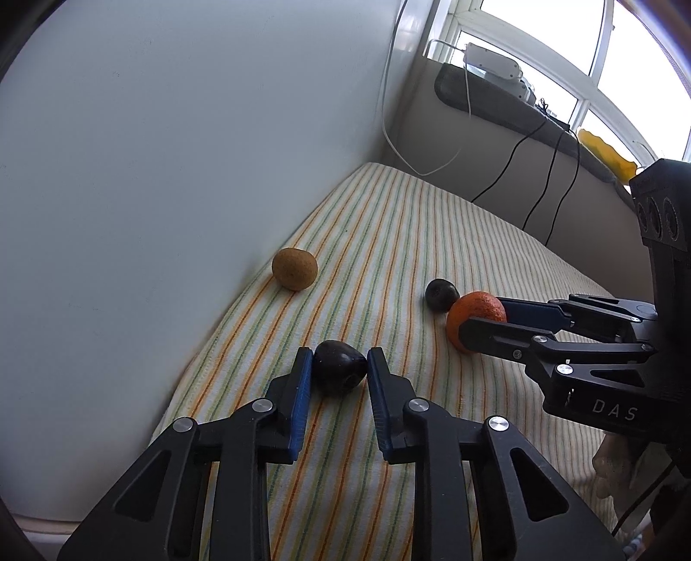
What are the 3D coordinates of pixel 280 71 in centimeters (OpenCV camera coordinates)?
(-2.6, -9.2, 8.4)

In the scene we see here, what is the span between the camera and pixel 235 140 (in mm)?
85

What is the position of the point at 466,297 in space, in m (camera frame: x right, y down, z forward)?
(0.076, 0.006, 0.148)

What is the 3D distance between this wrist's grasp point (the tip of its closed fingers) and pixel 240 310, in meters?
0.060

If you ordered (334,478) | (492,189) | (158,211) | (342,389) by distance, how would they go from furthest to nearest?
(492,189) → (342,389) → (334,478) → (158,211)

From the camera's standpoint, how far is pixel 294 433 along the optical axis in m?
0.072

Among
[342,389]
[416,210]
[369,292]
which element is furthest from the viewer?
[416,210]

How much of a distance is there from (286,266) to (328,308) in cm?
3.4

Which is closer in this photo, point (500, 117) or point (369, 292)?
point (369, 292)

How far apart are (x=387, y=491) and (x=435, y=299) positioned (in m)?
0.120

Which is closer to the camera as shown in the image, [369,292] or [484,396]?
[484,396]

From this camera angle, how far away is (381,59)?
0.191 meters

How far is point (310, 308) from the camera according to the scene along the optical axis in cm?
15.1

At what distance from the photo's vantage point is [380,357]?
0.362 feet

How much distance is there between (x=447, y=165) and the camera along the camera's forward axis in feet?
1.419

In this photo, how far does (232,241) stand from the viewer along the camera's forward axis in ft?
0.395

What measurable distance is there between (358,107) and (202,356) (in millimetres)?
232

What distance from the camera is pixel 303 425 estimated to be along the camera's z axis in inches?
3.27

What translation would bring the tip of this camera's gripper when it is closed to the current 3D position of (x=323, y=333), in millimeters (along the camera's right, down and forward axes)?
(-9, -10, 10)

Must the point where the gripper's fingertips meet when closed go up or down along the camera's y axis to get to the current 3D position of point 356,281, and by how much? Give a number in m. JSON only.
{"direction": "up", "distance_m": 0.038}

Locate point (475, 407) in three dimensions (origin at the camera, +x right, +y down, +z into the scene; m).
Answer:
(0.076, 0.068, 0.126)

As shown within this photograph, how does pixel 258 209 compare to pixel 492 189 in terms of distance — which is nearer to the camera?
pixel 258 209

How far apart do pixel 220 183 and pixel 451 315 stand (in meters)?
0.142

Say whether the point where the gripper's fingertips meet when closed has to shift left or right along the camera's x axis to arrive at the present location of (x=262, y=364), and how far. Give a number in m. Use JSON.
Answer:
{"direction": "left", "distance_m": 0.038}

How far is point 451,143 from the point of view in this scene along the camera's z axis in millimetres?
406

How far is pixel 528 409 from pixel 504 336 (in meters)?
0.071

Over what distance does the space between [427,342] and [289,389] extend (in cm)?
9.4
